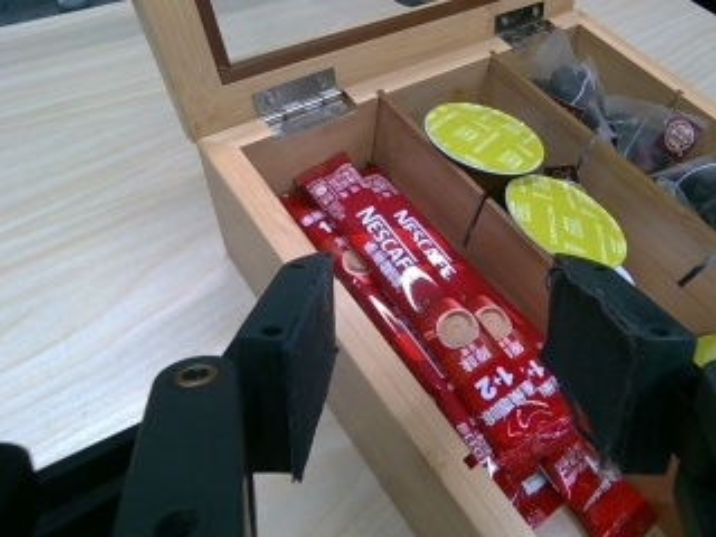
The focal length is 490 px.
the surface at (233, 330) farther than the red sachets at (432, 336) by (mm) = 58
the surface at (343, 368) camera distance (mm) = 159
farther from lens, the surface at (685, 388) or the surface at (647, 180) = surface at (647, 180)
depth reading for the surface at (479, 218) (mm) = 189
depth to the surface at (305, 428) (mm) = 81
